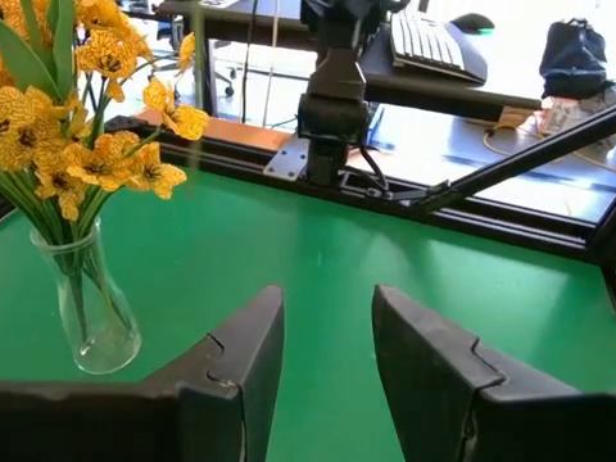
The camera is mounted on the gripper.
Input: Is pixel (362, 291) or pixel (76, 168) the nearer one?
[1] pixel (76, 168)
[2] pixel (362, 291)
Output: [1]
Input: Is pixel (16, 67) or pixel (289, 377) the nearer one?
[1] pixel (16, 67)
[2] pixel (289, 377)
Output: [1]
Input: Is pixel (544, 232) or pixel (458, 134) the nearer one?
[1] pixel (544, 232)
[2] pixel (458, 134)
Output: [1]
Input: Checking: how far is pixel (159, 363) from my camera right now?
[1] 12.1 cm
[2] 65.3 cm
[3] 37.2 cm
[4] 21.2 cm
Output: [3]
